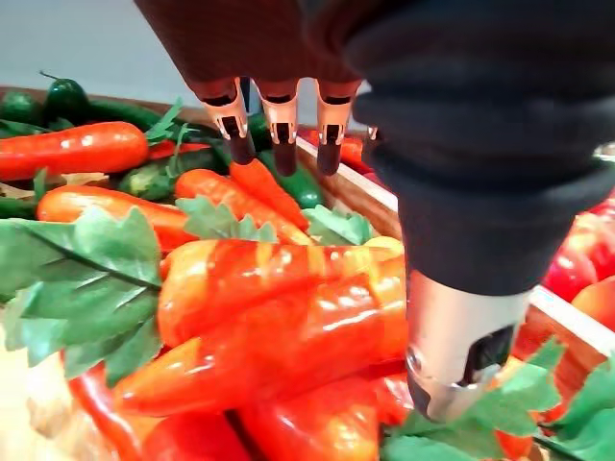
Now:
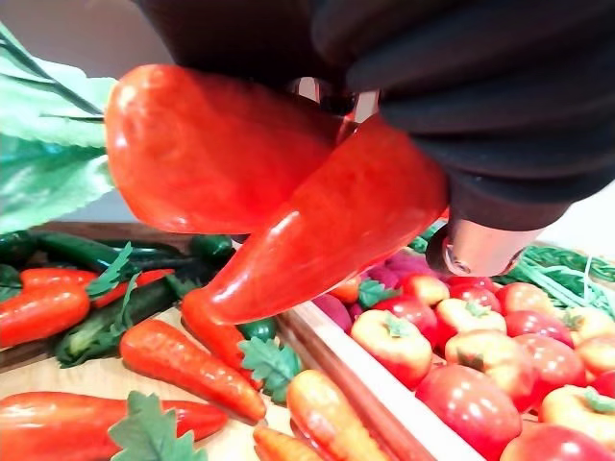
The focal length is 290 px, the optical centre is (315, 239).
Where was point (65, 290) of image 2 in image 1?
[123, 130]
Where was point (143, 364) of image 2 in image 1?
hidden
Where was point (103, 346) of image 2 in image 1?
[160, 188]
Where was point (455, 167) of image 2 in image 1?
on the gripper
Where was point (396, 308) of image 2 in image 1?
hidden
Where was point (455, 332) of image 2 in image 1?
hidden
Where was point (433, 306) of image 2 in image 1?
hidden
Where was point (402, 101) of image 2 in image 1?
on the gripper
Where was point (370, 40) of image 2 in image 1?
on the gripper
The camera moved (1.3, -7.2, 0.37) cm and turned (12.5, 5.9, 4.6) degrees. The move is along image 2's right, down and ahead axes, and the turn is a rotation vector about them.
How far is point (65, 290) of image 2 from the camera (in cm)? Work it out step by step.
In image 1: (123, 130)
Lens distortion: small
Corrected for the turn = (123, 130) rotated by (-12.5, -5.9, -4.6) degrees = (82, 209)
Parallax in y = 209 - 290 = -81 px
Pixels from centre = 209 - 239 = -30 px
Depth = (focal length * move down - pixels from centre * move ahead) / parallax = (290 * (-7.2) - (-30) * 0.37) / (-81) = (-2088 - (-11.1)) / (-81) = -2076.9 / (-81) = 25.6 cm
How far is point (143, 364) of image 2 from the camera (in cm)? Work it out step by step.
In image 1: hidden, so can't triangulate
Depth ≈ 24.5 cm
